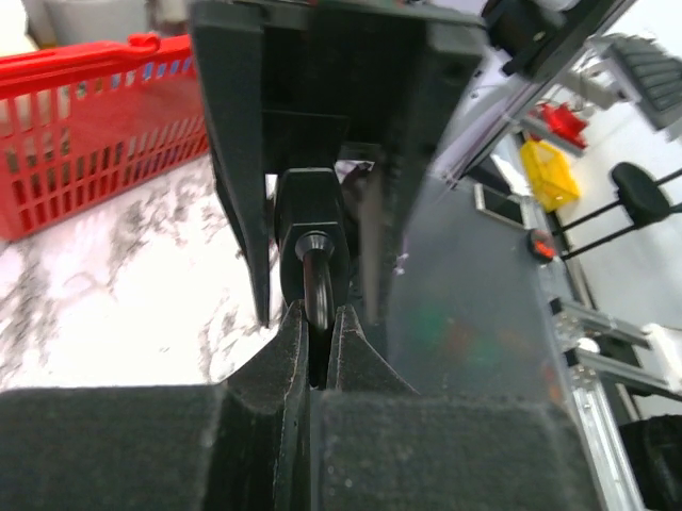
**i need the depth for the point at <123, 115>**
approx. 39.7 centimetres

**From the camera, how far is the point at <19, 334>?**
approx. 39.4 centimetres

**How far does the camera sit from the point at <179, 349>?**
approx. 45.6 centimetres

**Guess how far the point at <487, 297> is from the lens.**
approx. 75.5 centimetres

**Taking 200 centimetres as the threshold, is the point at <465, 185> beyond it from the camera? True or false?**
false

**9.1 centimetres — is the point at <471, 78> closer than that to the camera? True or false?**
false

